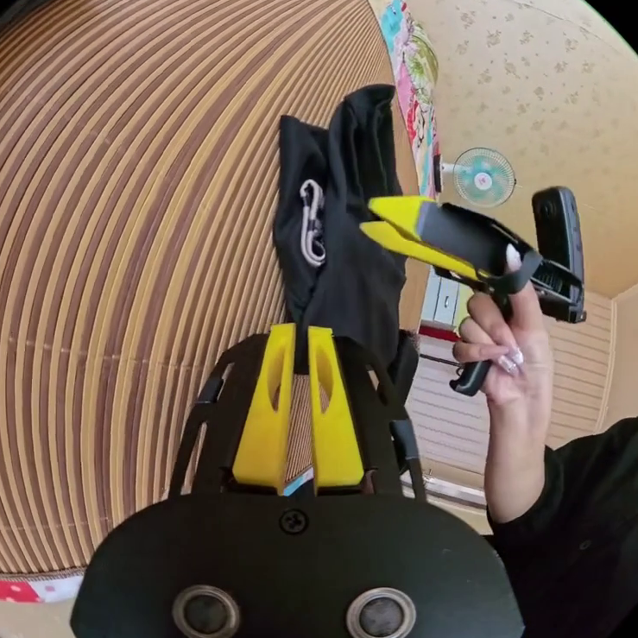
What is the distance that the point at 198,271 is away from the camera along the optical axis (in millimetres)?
133

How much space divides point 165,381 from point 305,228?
6.05 inches

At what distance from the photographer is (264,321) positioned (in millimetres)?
192

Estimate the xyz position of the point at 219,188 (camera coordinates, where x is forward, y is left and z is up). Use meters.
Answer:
(0.130, 0.059, 0.081)

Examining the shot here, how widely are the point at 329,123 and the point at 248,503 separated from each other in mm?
286

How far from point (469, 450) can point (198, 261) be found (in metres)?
2.915

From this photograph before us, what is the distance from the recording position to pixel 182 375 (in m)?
0.134

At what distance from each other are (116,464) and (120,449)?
1.2cm

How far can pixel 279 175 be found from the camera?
0.172 metres

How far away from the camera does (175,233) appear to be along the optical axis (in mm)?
113

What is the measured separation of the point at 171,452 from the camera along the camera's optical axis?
0.428 feet

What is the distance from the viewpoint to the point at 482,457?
1990 millimetres

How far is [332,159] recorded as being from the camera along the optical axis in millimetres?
192

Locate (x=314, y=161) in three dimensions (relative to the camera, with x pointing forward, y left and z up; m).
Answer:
(0.183, 0.002, 0.134)

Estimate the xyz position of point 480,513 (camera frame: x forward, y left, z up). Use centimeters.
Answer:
(121.7, -124.0, -141.2)

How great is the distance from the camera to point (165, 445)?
12.6 cm
